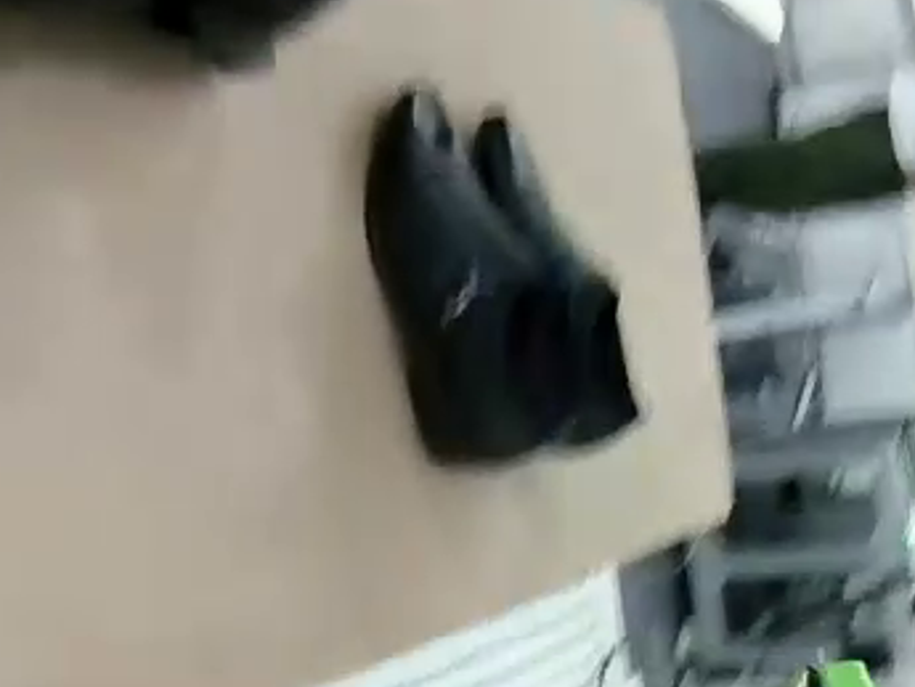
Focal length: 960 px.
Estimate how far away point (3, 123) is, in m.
0.421
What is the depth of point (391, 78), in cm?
66.9
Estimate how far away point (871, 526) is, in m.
2.741
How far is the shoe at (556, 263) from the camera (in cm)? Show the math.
Physical size ≈ 25.5 cm
Edges: (512, 128), (612, 436)
Apparent size = √((612 - 512)² + (436 - 128)²) = 324 px
Distance from the camera = focal length × physical size / apparent size = 960 × 25.5 / 324 = 75.6 cm
